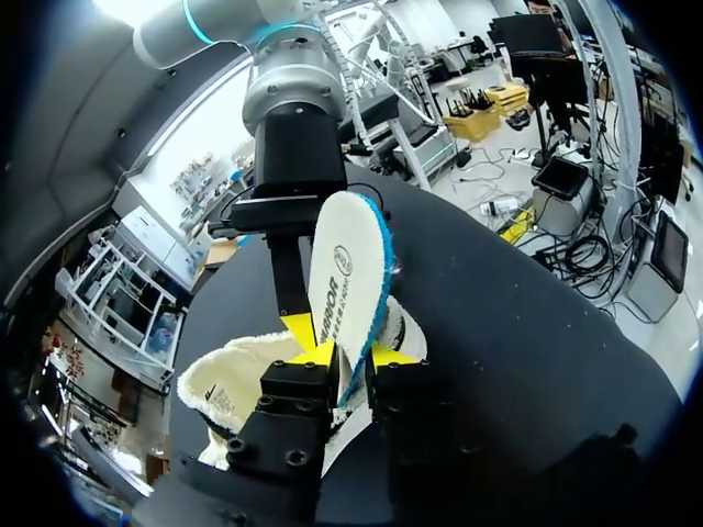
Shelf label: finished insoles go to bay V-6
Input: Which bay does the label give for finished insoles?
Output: The label says finished insoles go to bay V-6.
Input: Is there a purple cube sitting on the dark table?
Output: No, there isn't.
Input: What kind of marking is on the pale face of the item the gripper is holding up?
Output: It has dark printed lettering with a small round emblem above it.
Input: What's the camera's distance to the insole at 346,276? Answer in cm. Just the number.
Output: 9.2
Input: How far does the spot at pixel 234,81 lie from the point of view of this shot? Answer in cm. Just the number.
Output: 300.6
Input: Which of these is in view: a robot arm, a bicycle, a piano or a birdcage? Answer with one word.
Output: Arm
